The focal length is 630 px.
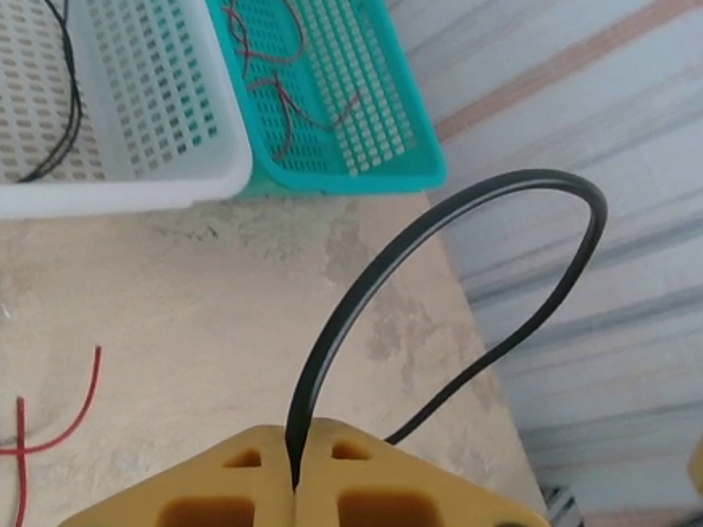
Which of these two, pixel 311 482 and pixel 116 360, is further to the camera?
pixel 116 360

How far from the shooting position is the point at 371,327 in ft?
2.045

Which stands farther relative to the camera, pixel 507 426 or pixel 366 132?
pixel 507 426

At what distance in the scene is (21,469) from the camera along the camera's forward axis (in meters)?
0.337

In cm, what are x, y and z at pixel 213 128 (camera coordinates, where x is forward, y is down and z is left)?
(41.3, -9.1, 9.3)

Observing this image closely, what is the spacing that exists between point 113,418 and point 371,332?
28.7cm

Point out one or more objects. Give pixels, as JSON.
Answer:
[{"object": "cable", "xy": [537, 184]}]

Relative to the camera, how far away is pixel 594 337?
778mm

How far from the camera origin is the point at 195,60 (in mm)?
419

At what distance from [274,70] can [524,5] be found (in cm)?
34.0

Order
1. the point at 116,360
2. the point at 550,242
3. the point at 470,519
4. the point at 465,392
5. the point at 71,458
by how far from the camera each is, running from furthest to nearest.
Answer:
the point at 550,242 > the point at 465,392 > the point at 116,360 > the point at 71,458 > the point at 470,519

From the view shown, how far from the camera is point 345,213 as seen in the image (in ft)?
2.153

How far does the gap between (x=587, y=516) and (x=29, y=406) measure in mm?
692

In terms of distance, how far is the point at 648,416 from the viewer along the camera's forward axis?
0.755 m

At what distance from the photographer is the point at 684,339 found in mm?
724

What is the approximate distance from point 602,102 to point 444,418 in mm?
399

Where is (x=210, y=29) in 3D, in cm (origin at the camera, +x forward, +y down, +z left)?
(41.8, -16.2, 9.8)

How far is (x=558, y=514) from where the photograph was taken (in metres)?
0.777
